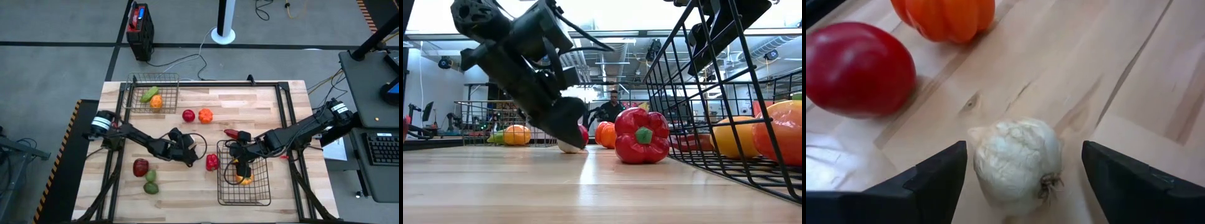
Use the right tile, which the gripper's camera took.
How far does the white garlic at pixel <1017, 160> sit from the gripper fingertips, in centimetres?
Looks like 2.6 centimetres.
